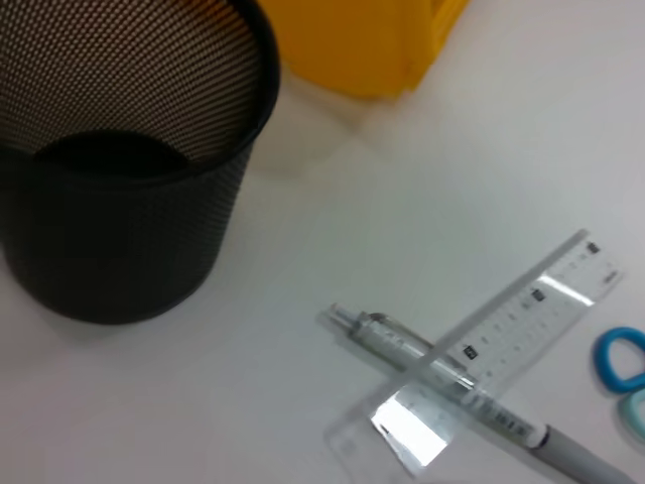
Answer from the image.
Along the camera's viewing axis, the point at (349, 313) is 0.252 metres out.
Taking depth into account, the point at (605, 171) and the point at (602, 140) are 0.021 metres apart.
A straight line from the point at (96, 400) to the point at (598, 432) would be 0.201 metres long.
The direct distance between the point at (82, 403) and the point at (349, 313) works out to 0.105 metres.
The camera is separated from the point at (598, 432) by 0.261 metres.
The camera is separated from the point at (82, 403) by 0.212 metres.
The distance from the camera to the point at (602, 140) comes out to 0.339 metres.
Along the camera's viewing axis, the point at (96, 400) is 0.213 metres out.
